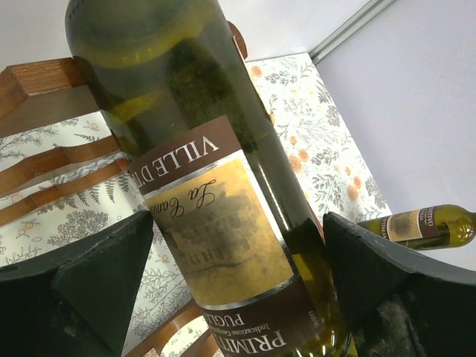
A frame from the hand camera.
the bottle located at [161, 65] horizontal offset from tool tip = 2.9 centimeters left
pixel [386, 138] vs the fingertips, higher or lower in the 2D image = higher
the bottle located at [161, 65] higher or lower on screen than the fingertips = higher
